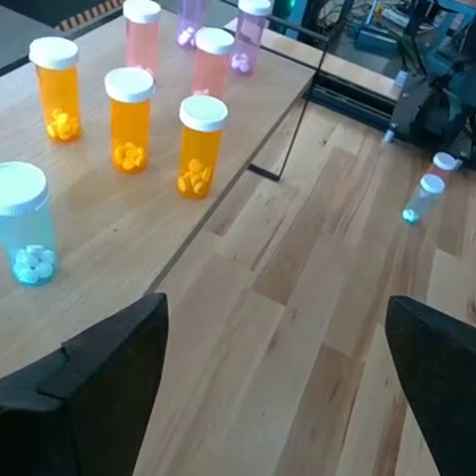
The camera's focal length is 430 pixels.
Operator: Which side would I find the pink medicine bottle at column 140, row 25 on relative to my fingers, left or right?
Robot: Left.
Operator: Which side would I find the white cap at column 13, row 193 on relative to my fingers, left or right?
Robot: Left.
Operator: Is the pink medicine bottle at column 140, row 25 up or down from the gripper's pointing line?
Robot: Up.
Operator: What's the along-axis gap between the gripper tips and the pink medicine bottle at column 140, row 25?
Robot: 0.251 m.
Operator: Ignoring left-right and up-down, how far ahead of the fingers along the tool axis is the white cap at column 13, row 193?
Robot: 0.075 m.
